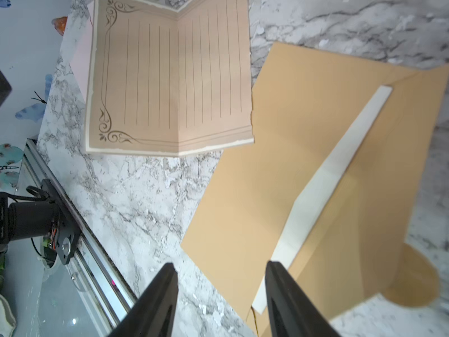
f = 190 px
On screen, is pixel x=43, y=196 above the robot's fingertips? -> Yes
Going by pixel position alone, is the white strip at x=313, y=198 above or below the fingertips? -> Above
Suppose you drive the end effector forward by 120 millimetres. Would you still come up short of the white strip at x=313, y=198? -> No
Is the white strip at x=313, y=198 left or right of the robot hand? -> Right
